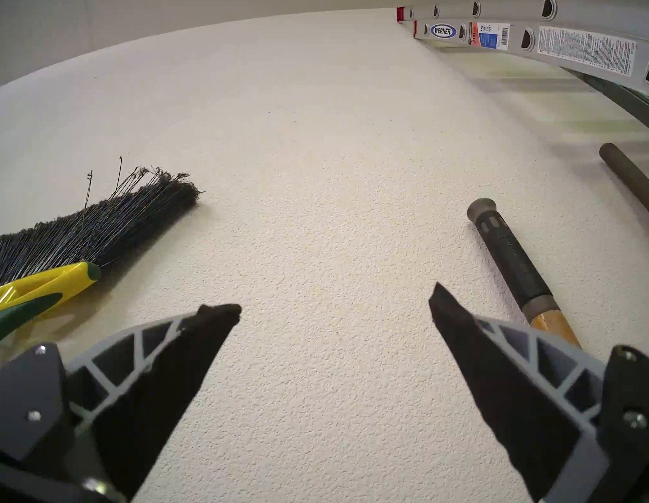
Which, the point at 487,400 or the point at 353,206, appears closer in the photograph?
the point at 487,400

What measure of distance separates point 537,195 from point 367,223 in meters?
0.278

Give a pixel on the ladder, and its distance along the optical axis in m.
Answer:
(591, 45), 0.346 m

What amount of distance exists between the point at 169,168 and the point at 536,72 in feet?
3.494

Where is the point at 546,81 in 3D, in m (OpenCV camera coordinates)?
(0.644, -0.485, 0.761)

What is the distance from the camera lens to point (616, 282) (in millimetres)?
332

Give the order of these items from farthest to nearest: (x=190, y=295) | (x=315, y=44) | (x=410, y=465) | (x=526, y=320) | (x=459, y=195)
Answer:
(x=315, y=44)
(x=459, y=195)
(x=190, y=295)
(x=526, y=320)
(x=410, y=465)

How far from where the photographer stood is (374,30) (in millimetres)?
1240

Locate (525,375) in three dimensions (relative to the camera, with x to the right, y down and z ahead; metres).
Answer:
(0.047, 0.030, 0.068)

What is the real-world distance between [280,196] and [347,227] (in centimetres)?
13.2

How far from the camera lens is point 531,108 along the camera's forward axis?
64.4cm

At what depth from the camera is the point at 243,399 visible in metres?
0.294

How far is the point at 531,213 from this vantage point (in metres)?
0.423

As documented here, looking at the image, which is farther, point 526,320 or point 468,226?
point 468,226

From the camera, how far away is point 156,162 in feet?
1.968

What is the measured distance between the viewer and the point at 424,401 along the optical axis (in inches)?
11.04

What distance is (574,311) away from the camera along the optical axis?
1.038ft

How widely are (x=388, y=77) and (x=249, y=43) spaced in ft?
2.495
